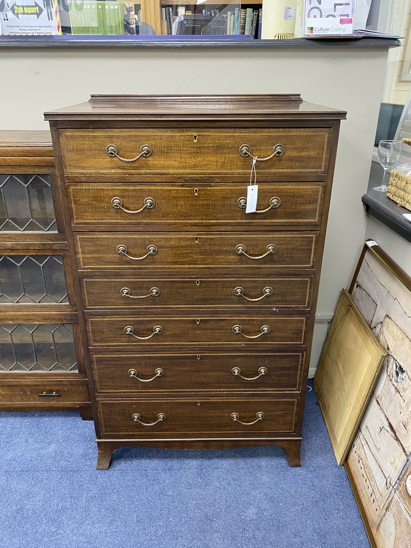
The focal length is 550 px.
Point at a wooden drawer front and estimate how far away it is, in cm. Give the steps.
Position in the image: (194, 154)
Edges: (63, 152), (328, 149)
Span in pixels = √((328 − 63)² + (152 − 149)²) = 265 px
Real span ≈ 73.5 cm
Distance = focal length × real span ÷ span in pixels = 550 × 73.5 ÷ 265 = 152.5 cm
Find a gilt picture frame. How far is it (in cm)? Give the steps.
Position in the image: (346, 374)
Edges: (338, 465), (348, 292)
Span in pixels = √((348 − 338)² + (465 − 292)²) = 173 px
Real span ≈ 61.4 cm
Distance = focal length × real span ÷ span in pixels = 550 × 61.4 ÷ 173 = 195.2 cm
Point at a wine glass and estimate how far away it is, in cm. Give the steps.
Position in the image: (387, 159)
Edges: (381, 192), (391, 140)
Span in pixels = √((391 − 381)² + (192 − 140)²) = 53 px
Real span ≈ 18.0 cm
Distance = focal length × real span ÷ span in pixels = 550 × 18.0 ÷ 53 = 186.8 cm
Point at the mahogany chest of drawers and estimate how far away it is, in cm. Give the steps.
Position in the image: (196, 262)
Edges: (193, 97), (199, 445)
Span in pixels = √((199 − 193)² + (445 − 97)²) = 348 px
Real span ≈ 103.5 cm
Distance = focal length × real span ÷ span in pixels = 550 × 103.5 ÷ 348 = 163.6 cm
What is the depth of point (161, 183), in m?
1.561
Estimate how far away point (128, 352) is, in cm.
176.6
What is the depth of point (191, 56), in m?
1.870
